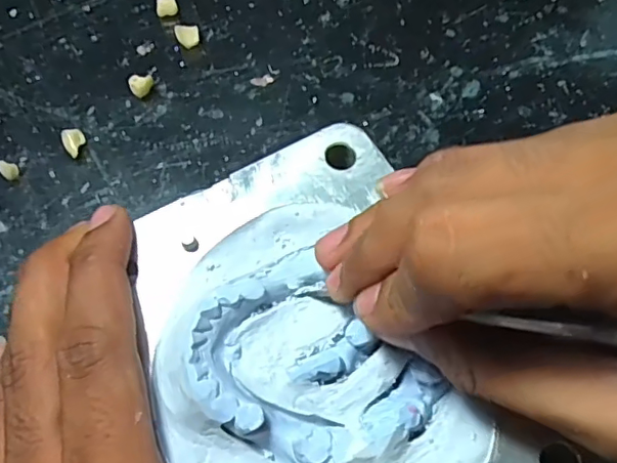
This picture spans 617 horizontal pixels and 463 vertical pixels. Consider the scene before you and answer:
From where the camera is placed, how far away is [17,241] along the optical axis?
0.734ft

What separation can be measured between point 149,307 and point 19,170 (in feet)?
0.333

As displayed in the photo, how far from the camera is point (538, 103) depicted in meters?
0.253

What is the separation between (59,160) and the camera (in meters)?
0.239

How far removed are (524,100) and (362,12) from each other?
0.286 ft

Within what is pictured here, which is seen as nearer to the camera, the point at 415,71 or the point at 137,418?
the point at 137,418

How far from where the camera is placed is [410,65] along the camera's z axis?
0.263m

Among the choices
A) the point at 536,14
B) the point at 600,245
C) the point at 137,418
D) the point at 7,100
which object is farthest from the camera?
the point at 536,14

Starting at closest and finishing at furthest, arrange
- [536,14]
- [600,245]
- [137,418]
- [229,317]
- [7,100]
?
[600,245] < [137,418] < [229,317] < [7,100] < [536,14]

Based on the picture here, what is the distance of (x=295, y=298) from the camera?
0.181 metres

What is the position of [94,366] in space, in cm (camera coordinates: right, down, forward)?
(-5.5, 3.4, 14.7)

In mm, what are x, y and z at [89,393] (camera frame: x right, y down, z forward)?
(-55, 41, 144)

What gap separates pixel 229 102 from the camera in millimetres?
254

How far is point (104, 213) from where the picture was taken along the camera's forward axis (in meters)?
0.180

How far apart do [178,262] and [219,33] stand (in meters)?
0.136

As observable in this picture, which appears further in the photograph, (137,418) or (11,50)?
(11,50)

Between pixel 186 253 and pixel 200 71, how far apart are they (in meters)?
0.112

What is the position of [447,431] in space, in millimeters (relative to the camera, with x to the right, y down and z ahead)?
(39, 56, 161)

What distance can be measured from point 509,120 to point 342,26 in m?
0.090

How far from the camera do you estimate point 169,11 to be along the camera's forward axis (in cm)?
27.1

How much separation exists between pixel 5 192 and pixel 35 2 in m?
0.104

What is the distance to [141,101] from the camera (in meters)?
0.253

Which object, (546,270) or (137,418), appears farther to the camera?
(137,418)
